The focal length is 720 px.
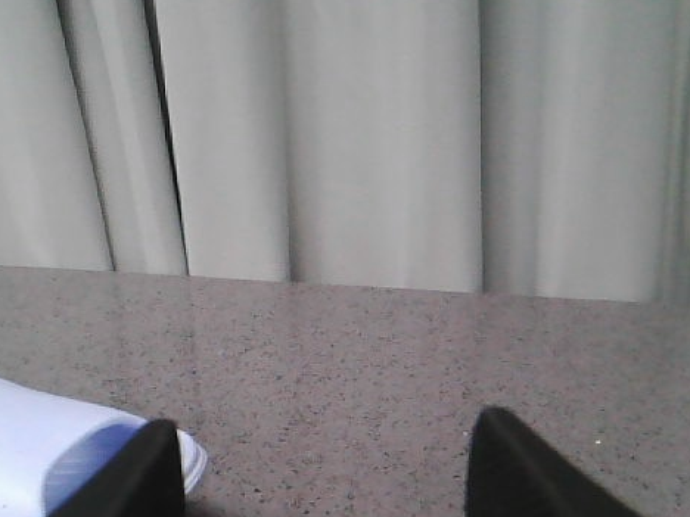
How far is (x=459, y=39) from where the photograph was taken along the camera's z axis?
1.794 ft

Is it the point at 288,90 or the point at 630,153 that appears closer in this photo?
the point at 630,153

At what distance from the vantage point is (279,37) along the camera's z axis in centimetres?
59.5

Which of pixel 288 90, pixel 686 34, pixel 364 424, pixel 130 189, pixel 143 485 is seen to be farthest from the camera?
pixel 130 189

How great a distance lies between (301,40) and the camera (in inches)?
23.46

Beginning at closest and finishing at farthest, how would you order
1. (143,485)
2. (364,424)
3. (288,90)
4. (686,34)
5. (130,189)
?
(143,485)
(364,424)
(686,34)
(288,90)
(130,189)

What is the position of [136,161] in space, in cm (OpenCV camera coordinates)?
(-18.3, -8.5, 63.1)

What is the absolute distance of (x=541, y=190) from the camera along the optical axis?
0.585 m

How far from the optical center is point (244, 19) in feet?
1.879

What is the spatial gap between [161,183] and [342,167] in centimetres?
16.1

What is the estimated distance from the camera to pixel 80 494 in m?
0.089

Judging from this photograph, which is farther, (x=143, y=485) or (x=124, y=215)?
(x=124, y=215)

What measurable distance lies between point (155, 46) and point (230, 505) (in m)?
0.398

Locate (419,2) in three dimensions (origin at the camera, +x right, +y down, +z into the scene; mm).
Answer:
(55, -189, 540)

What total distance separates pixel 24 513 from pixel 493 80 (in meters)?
0.455

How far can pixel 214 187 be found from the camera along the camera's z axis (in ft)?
2.042

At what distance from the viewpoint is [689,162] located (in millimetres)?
576

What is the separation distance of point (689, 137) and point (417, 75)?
21.5cm

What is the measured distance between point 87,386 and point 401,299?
0.255 m

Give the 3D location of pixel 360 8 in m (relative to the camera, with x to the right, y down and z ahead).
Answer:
(0.012, -0.197, 0.574)

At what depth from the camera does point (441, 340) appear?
0.532 m

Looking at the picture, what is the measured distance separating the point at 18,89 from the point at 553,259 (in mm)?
479

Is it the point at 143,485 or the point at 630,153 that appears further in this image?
the point at 630,153
